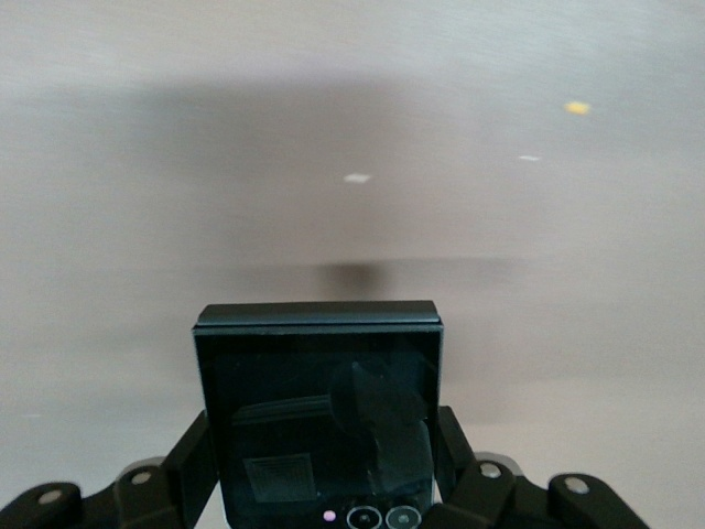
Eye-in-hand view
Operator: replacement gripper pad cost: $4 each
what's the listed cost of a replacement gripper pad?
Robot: $4 each
Operator: Where along the depth axis is the spot at (x=320, y=412), counting from the camera (centimetres)?
Robot: 13.1
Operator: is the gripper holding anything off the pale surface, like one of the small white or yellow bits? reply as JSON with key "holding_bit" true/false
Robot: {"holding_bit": false}
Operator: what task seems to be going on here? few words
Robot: unclear, maybe viewing a mostly bare surface
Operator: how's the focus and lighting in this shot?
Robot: The pale surface looks soft and blurry, with uneven light and dim shadowy patches.
